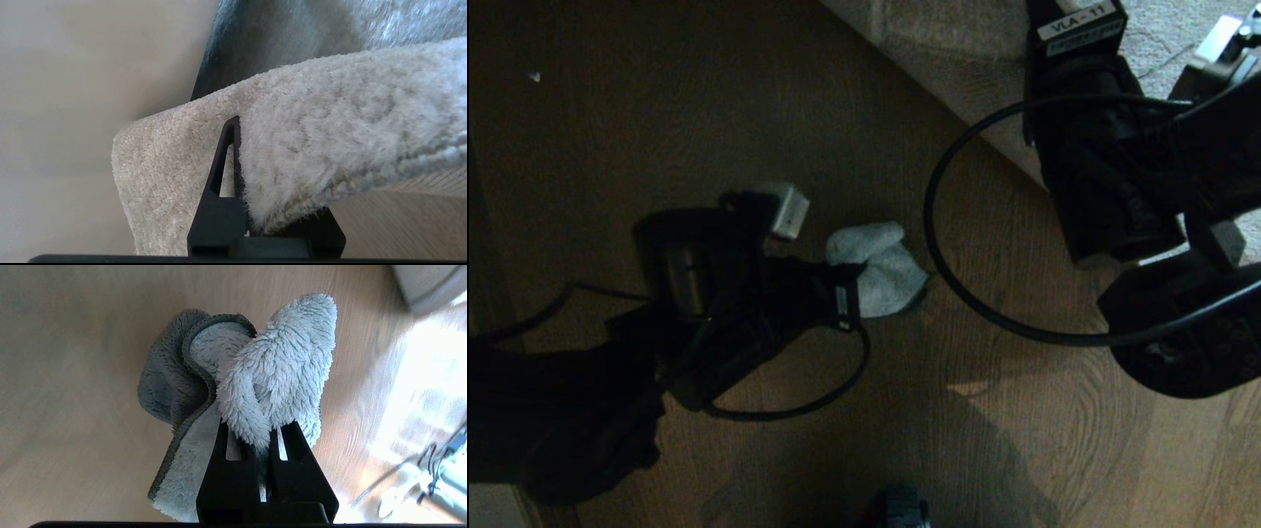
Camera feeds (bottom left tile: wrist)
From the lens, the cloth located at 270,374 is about 9.5 centimeters away.
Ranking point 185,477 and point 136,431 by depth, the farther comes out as point 136,431.
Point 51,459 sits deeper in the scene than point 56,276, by 6.4 centimeters.
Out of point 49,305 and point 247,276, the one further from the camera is point 247,276.
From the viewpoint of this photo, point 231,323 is 13.4 centimeters away.
